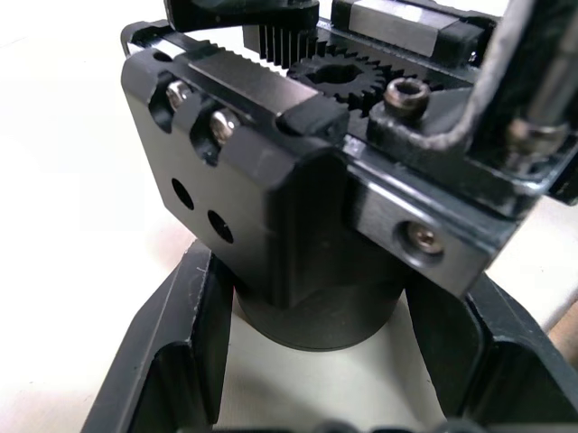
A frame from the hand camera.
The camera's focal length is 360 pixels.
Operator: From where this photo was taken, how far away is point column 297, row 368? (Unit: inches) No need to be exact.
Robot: about 3 inches
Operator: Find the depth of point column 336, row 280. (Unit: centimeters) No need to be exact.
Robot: about 6 centimeters
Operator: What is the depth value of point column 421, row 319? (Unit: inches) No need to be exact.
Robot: about 3 inches
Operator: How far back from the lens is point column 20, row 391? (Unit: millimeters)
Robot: about 80 millimeters
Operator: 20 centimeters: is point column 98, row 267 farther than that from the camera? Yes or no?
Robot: no
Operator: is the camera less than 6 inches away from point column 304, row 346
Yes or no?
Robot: yes
